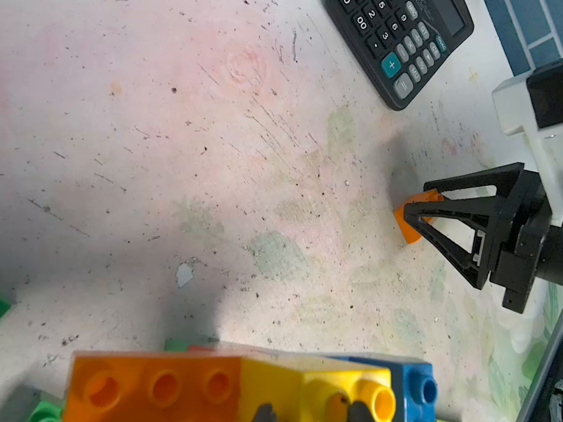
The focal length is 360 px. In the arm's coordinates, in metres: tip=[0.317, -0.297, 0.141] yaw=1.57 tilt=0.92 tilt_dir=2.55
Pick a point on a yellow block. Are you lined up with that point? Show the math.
Yellow block: at (310, 389)
Going straight down, the gripper lands at: (311, 408)
Gap right in the image ≈ -0.008 m
Gap up in the image ≈ 0.007 m
Image right, in the arm's axes = (cos(yaw), sin(yaw)) = (cos(1.57), sin(1.57)) = (0.001, 1.000)
Image up, in the arm's axes = (-sin(yaw), cos(yaw)) = (-1.000, 0.001)
Move = gap right × image right + gap up × image up = -0.008 × (0.001, 1.000) + 0.007 × (-1.000, 0.001) = (-0.007, -0.008) m
New position = tip + move = (0.317, -0.297) + (-0.007, -0.008) = (0.310, -0.305) m
Distance to move = √((-0.007)² + (-0.008)²) = 0.011 m
Lined up (within 0.02 m)? 0.011 < 0.02, so yes
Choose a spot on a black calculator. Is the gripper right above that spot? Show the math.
Black calculator: at (397, 10)
Going straight down, the gripper lands at: (311, 408)
Gap right in the image ≈ 0.173 m
Gap up in the image ≈ 0.271 m
Image right, in the arm's axes = (cos(yaw), sin(yaw)) = (cos(1.57), sin(1.57)) = (0.001, 1.000)
Image up, in the arm's axes = (-sin(yaw), cos(yaw)) = (-1.000, 0.001)
Move = gap right × image right + gap up × image up = 0.173 × (0.001, 1.000) + 0.271 × (-1.000, 0.001) = (-0.271, 0.173) m
New position = tip + move = (0.317, -0.297) + (-0.271, 0.173) = (0.046, -0.124) m
Distance to move = √((-0.271)² + 0.173²) = 0.322 m
Lined up (within 0.02 m)? 0.322 ≥ 0.02, so no
